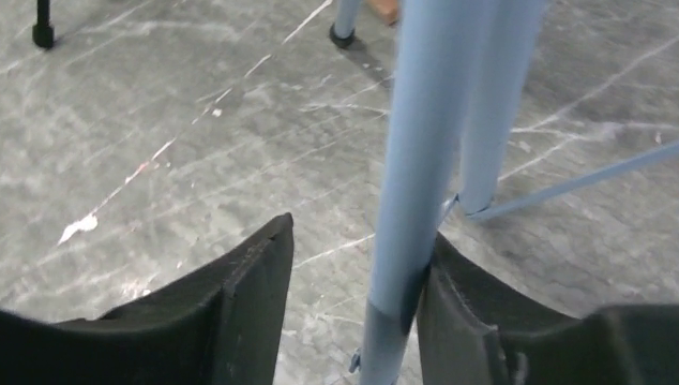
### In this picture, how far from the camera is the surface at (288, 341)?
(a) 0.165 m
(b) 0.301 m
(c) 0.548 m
b

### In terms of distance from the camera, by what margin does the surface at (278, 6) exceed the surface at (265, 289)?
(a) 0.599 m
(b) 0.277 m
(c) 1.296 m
b

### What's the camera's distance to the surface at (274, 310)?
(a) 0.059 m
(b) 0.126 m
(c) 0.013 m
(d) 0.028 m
b

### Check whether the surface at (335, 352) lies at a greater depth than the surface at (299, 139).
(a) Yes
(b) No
b

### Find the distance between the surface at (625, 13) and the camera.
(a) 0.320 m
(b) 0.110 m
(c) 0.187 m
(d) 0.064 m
a

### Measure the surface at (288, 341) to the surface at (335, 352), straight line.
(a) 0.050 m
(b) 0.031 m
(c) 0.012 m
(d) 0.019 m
b

